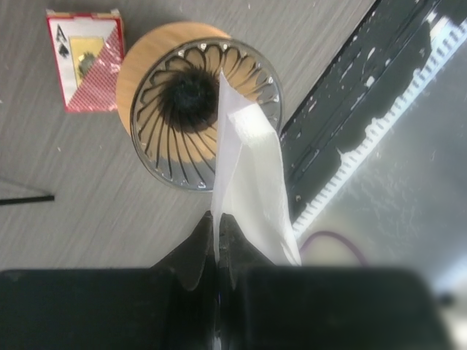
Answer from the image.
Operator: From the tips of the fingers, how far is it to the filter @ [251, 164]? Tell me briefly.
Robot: 3.0 cm away.
